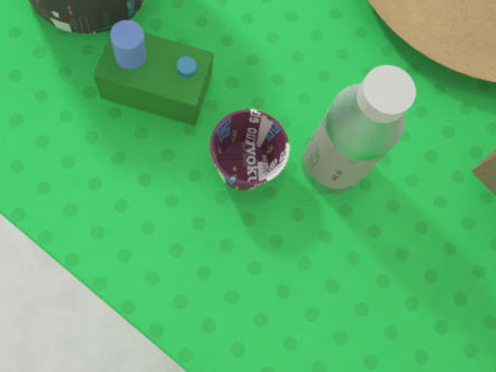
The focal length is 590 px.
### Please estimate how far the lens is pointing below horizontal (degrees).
72

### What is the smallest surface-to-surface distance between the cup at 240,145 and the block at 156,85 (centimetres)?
2.2

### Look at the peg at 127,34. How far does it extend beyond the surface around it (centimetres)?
2.9

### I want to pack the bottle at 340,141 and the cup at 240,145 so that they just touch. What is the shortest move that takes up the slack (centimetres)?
1.8

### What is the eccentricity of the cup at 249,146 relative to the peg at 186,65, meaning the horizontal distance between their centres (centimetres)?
7.6

